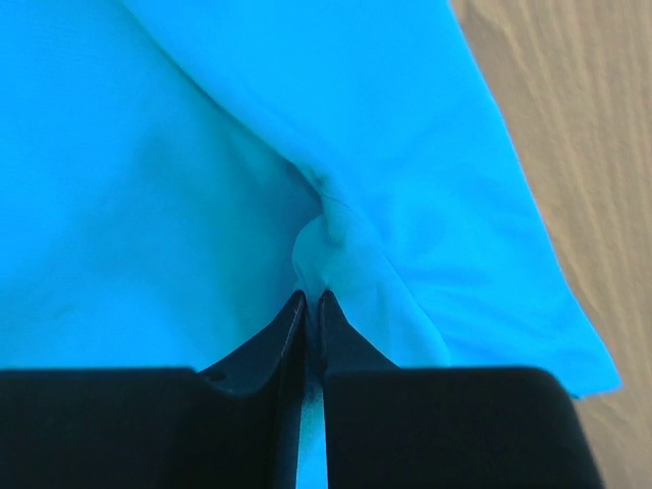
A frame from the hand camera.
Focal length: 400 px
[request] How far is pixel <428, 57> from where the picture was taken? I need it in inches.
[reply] The depth is 6.5 in.
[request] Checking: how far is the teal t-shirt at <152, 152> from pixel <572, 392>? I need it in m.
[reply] Around 0.277 m, point to point.
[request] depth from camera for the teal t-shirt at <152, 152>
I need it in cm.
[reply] About 15.6 cm from the camera.
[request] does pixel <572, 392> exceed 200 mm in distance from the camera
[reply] yes
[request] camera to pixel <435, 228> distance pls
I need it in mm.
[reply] The depth is 189 mm.
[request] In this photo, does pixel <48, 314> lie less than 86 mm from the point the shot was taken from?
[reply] no
